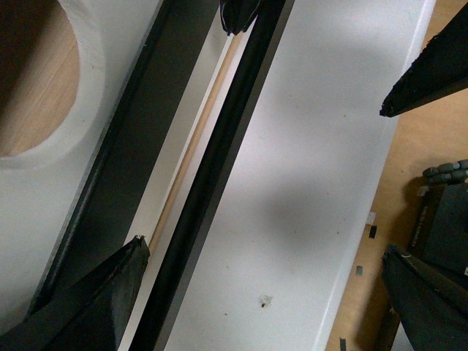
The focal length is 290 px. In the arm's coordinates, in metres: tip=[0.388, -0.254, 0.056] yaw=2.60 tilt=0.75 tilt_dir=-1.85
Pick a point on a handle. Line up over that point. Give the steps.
Handle: pixel (220, 161)
Going straight down, the gripper lands at: (283, 240)
Offset right in the image ≈ -0.010 m
Offset up in the image ≈ 0.024 m
Image right, in the arm's axes = (cos(yaw), sin(yaw)) = (cos(2.60), sin(2.60)) = (-0.857, 0.516)
Image up, in the arm's axes = (-sin(yaw), cos(yaw)) = (-0.516, -0.857)
Move = offset right · image right + offset up · image up = -0.010 · (-0.857, 0.516) + 0.024 · (-0.516, -0.857) = (-0.004, -0.026) m
New position = tip + move = (0.388, -0.254) + (-0.004, -0.026) = (0.384, -0.280) m
Distance to move = √((-0.004)² + (-0.026)²) = 0.026 m
Lined up to begin with (within 0.02 m)? 0.026 ≥ 0.02, so no
